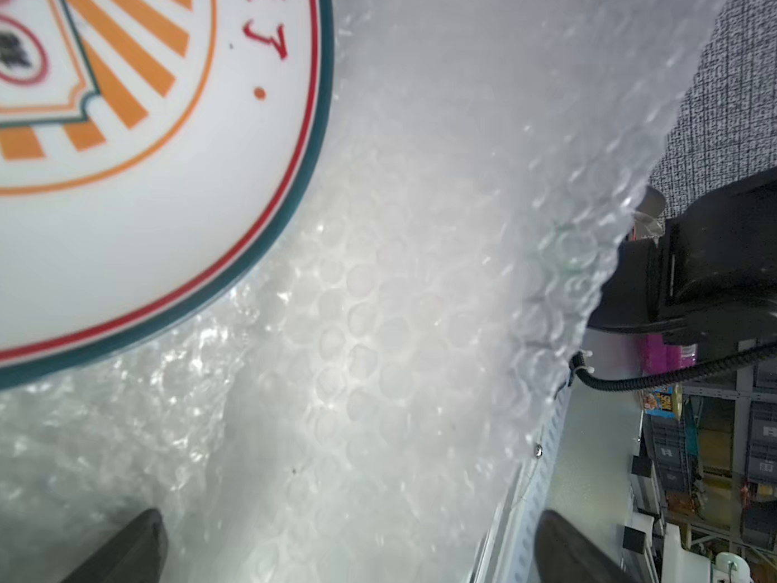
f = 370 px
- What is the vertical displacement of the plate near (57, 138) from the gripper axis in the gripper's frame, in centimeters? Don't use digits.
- up: eight centimetres
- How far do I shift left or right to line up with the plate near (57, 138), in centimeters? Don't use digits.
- left: six centimetres
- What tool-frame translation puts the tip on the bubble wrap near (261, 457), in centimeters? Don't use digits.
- left: two centimetres; up: zero centimetres; forward: two centimetres
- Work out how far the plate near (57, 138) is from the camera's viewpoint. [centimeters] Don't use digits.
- seven centimetres
